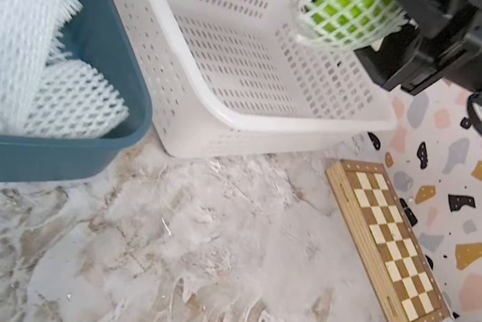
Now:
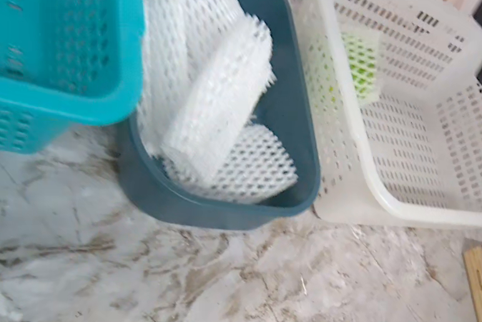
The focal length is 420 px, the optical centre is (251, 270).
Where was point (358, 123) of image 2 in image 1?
[178, 37]
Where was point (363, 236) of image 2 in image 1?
[223, 169]
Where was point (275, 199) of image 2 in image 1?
[106, 134]
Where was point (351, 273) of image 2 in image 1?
[217, 207]
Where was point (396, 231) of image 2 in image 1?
[256, 159]
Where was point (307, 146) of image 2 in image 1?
[132, 75]
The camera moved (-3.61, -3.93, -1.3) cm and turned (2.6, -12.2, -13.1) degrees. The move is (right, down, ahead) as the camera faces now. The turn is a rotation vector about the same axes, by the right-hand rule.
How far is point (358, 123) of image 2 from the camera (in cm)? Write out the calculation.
Same point in image 1: (178, 37)
Lens distortion: small, but non-square pixels can throw off triangulation
Depth by eye ≈ 33.4 cm
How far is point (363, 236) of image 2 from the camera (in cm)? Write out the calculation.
Same point in image 1: (223, 169)
Lens distortion: small, but non-square pixels can throw off triangulation
Depth by eye ≈ 46.1 cm
